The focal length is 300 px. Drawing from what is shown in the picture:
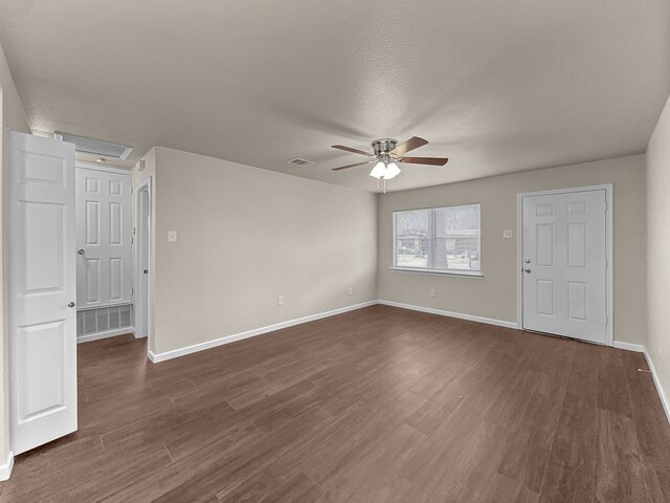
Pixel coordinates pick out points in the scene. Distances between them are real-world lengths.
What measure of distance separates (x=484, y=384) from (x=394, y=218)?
155 inches

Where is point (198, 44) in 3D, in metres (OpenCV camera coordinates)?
(-0.77, -1.16, 1.65)

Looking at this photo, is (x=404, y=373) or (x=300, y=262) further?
(x=300, y=262)

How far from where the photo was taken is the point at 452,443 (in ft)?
6.54

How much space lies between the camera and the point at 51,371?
2020 mm

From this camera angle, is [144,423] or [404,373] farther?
[404,373]

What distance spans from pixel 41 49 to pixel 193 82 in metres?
0.79

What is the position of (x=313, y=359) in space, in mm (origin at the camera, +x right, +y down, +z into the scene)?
(-249, 1256, 3420)

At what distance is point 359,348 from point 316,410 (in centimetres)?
146

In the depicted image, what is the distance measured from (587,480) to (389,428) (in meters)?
1.15

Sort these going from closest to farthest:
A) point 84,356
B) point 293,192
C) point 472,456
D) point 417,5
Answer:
point 417,5, point 472,456, point 84,356, point 293,192

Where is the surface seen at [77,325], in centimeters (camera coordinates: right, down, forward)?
(-348, 100, 400)

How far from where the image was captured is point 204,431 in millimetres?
2131

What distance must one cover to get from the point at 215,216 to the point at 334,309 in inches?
109

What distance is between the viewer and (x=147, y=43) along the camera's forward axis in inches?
64.7

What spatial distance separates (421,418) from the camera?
2.28 meters

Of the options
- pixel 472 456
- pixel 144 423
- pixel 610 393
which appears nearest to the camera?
pixel 472 456

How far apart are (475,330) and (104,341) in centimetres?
536

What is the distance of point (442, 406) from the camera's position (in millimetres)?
2455

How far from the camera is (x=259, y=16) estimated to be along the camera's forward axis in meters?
1.45

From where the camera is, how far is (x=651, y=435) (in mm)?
2064

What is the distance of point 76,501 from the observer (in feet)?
5.07
